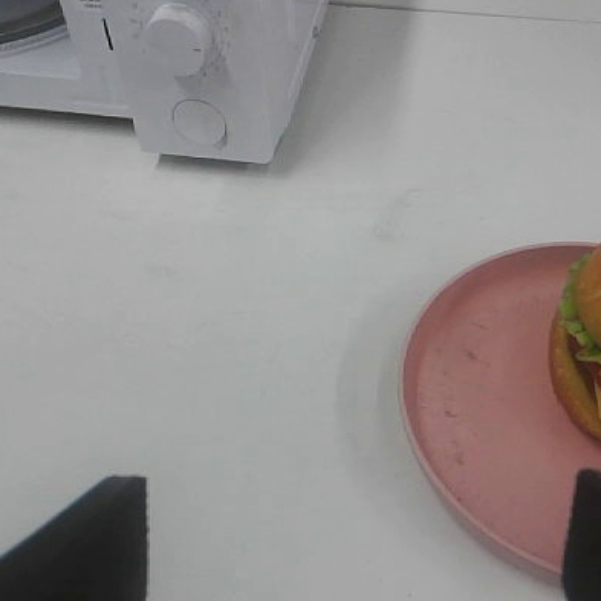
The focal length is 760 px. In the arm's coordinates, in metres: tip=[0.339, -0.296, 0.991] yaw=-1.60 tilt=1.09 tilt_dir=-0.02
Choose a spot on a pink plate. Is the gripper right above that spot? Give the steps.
Pink plate: at (480, 422)
Where the gripper would land: below the image
Error right in the image ≈ 0.070 m
Error up in the image ≈ 0.175 m
Image right, in the arm's axes = (cos(yaw), sin(yaw)) = (cos(-1.60), sin(-1.60)) = (-0.029, -1.000)
Image up, in the arm's axes = (-sin(yaw), cos(yaw)) = (1.000, -0.029)
Move = error right × image right + error up × image up = 0.070 × (-0.029, -1.000) + 0.175 × (1.000, -0.029) = (0.173, -0.075) m
Target = tip + move = (0.339, -0.296) + (0.173, -0.075) = (0.512, -0.371) m
Distance to move = √(0.173² + (-0.075)²) = 0.189 m
Lined up (within 0.02 m)? 0.189 ≥ 0.02, so no
